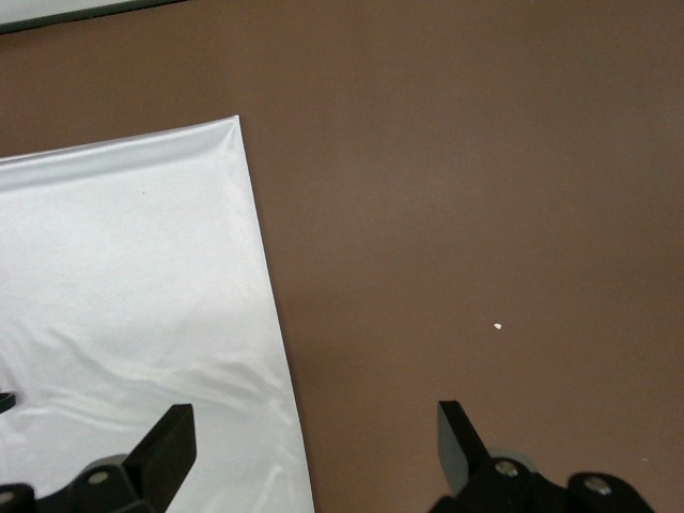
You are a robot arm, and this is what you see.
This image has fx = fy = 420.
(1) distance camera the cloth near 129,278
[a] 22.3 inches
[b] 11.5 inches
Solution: [a] 22.3 inches
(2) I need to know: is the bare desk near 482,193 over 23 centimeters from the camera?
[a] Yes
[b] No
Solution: [a] Yes
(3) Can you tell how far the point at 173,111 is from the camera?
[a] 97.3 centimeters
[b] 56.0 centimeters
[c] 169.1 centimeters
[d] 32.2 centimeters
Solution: [b] 56.0 centimeters
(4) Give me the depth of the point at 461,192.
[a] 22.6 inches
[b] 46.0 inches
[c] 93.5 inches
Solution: [a] 22.6 inches
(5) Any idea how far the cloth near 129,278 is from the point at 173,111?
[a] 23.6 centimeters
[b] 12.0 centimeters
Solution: [a] 23.6 centimeters
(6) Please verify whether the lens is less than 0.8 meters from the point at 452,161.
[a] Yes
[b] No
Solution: [a] Yes
